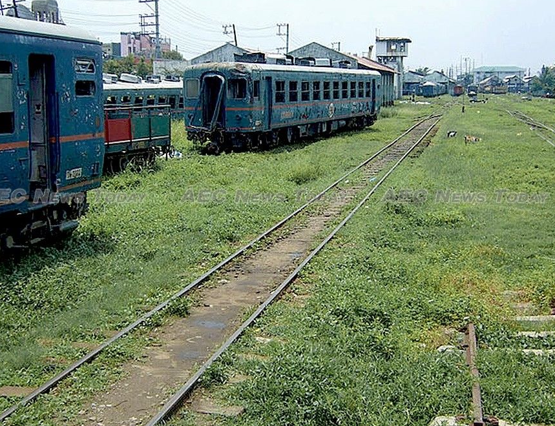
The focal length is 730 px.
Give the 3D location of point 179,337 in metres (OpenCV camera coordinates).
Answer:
(-1.04, 1.33, 7.79)

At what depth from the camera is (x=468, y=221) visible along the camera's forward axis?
13.7 metres

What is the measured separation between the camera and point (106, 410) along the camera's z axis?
6.04 meters

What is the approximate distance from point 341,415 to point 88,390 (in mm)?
2205

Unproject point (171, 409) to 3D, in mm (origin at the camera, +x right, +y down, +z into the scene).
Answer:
(-852, 1581, 5903)

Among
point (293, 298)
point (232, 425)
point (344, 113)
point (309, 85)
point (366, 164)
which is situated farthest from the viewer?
point (344, 113)

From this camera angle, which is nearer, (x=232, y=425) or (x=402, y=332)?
(x=232, y=425)

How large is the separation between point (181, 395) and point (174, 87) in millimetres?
29037

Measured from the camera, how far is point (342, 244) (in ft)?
39.4

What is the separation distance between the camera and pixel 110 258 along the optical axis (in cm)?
1050

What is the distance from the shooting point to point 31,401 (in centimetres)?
596

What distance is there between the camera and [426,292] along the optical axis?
29.9ft

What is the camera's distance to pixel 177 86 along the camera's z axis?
34838 millimetres

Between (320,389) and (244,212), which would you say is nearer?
(320,389)

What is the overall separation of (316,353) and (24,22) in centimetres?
598

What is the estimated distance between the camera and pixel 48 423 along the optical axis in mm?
5678

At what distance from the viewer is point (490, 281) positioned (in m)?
9.76

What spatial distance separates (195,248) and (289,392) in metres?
5.55

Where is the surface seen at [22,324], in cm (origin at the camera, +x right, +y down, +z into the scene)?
(-273, 120, 781)

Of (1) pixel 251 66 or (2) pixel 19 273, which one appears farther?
(1) pixel 251 66

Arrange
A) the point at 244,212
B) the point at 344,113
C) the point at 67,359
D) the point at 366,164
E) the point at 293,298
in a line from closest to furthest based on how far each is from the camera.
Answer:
the point at 67,359 → the point at 293,298 → the point at 244,212 → the point at 366,164 → the point at 344,113

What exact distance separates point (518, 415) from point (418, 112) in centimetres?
5543

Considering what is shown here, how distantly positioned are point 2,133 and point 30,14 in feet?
87.1
